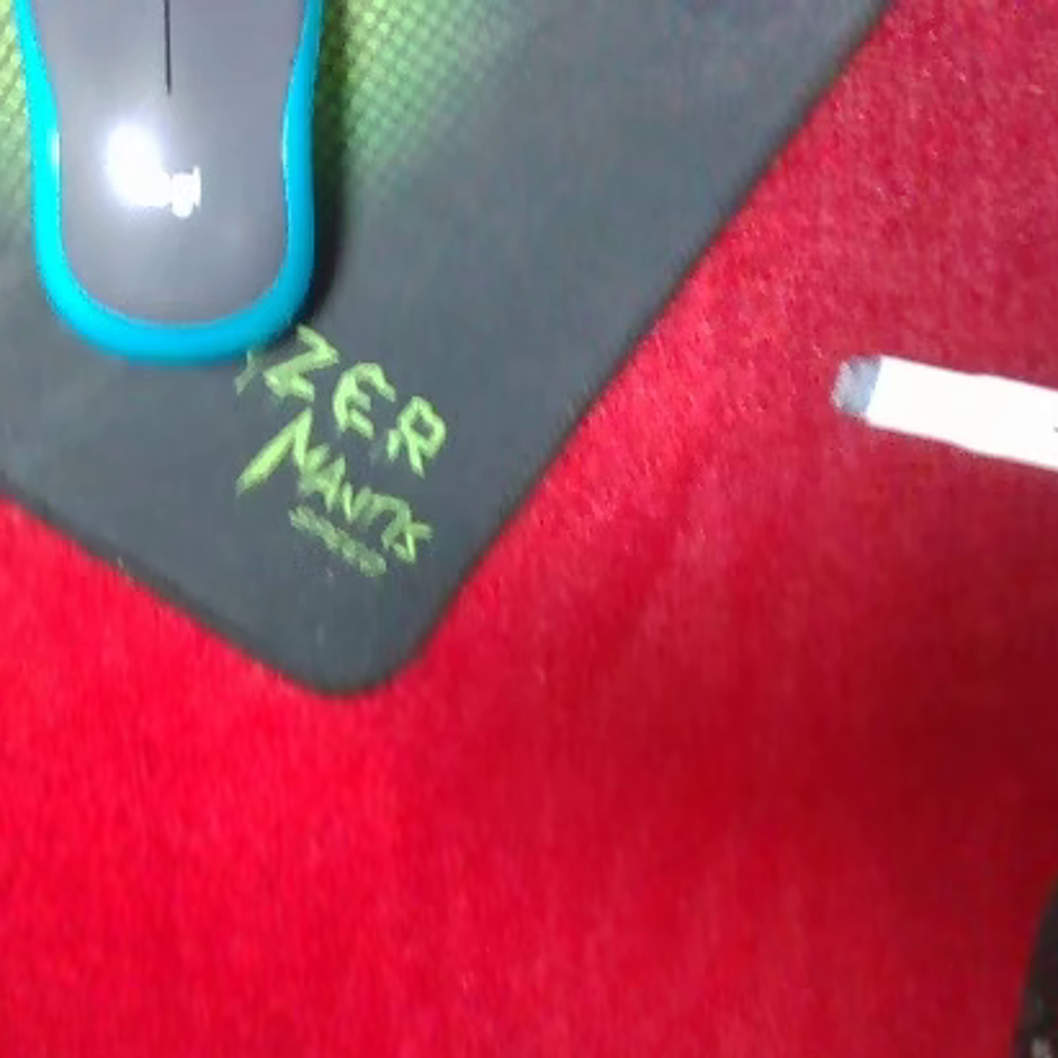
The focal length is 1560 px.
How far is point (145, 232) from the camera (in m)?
0.292
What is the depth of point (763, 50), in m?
0.327
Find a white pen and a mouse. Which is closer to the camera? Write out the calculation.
White pen: pixel (1000, 418), depth ≈ 33.8 cm
Mouse: pixel (171, 104), depth ≈ 28.6 cm
Depths: 28.6 < 33.8
Closer to the camera: mouse
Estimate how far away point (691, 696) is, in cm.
36.1
